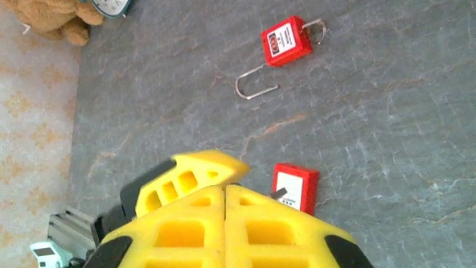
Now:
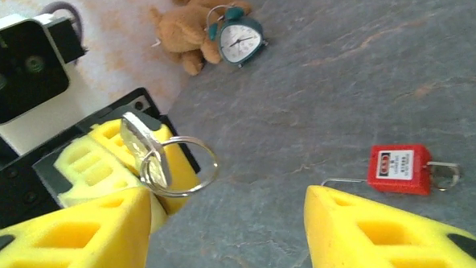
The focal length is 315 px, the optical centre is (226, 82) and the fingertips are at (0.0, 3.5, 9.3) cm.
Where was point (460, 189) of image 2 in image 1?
[329, 36]
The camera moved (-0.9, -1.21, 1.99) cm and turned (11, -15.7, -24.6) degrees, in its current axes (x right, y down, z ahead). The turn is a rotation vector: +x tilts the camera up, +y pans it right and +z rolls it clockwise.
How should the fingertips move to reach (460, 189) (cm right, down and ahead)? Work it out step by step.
In image 1: (329, 36)
Lens distortion: small, but the shift is too small to rely on once the turn is undone
Depth: about 24.8 cm
Right of the camera: about 18.6 cm
Down from the camera: about 8.5 cm
Offset = (right, down, depth) - fingertips = (18.6, 8.5, 24.8) - (0.0, 3.5, 9.3) = (18.6, 5.0, 15.5) cm
Between the fingers? no
